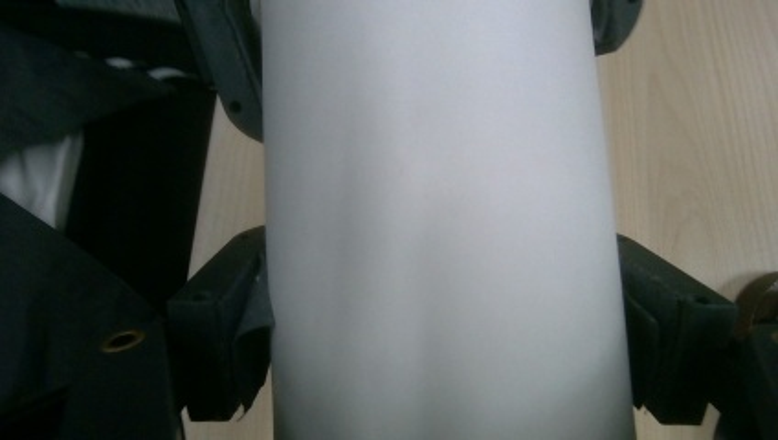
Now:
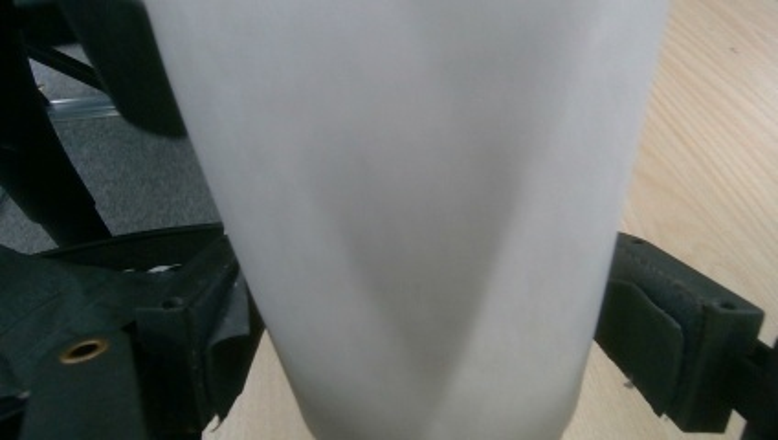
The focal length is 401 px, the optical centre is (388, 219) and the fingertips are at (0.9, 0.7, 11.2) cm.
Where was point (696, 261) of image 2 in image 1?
[680, 206]
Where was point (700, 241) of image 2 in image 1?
[688, 187]
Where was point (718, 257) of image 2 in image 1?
[698, 206]
